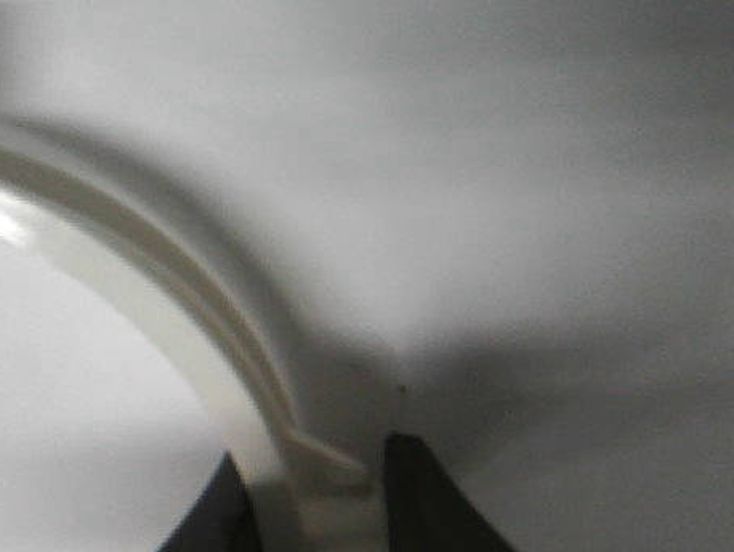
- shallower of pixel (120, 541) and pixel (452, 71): pixel (452, 71)
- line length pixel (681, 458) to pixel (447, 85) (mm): 69
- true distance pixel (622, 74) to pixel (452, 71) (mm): 24
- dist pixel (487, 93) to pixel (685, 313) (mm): 45
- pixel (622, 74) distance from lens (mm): 114
